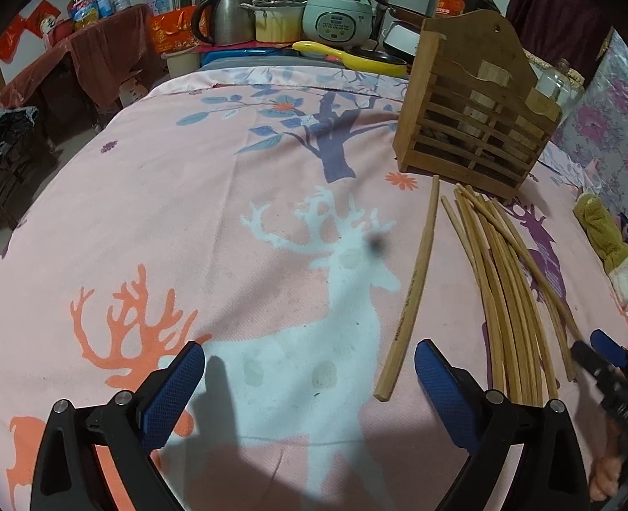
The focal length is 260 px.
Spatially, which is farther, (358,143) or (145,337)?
(358,143)

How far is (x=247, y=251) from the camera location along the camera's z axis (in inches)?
6.02

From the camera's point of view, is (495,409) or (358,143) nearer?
(495,409)

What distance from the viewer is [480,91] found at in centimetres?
14.9

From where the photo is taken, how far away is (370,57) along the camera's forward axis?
45.9 centimetres

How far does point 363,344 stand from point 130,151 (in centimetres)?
29.0

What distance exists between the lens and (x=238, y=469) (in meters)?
0.084

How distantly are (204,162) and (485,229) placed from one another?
0.822 ft

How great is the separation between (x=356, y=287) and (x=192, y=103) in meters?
0.336

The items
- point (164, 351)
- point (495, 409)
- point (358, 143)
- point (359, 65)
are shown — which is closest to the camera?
point (495, 409)

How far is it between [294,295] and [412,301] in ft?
0.229

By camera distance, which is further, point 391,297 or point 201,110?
point 201,110

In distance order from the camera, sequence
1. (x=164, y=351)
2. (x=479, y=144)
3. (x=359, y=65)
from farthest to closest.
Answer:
(x=359, y=65) > (x=479, y=144) > (x=164, y=351)

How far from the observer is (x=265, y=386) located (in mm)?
110

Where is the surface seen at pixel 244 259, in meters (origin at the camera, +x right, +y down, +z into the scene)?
(-0.041, 0.002, 0.150)

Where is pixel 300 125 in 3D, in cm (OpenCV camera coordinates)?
(-1.4, -13.2, 24.0)

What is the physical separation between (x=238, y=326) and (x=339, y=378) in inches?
2.25

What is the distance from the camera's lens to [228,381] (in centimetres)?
10.9

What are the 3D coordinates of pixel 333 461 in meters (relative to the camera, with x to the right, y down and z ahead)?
(0.010, 0.095, 0.091)

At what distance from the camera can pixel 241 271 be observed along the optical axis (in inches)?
5.69

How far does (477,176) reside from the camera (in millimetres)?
214

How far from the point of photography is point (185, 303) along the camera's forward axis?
129 millimetres

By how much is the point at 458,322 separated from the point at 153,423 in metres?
0.165
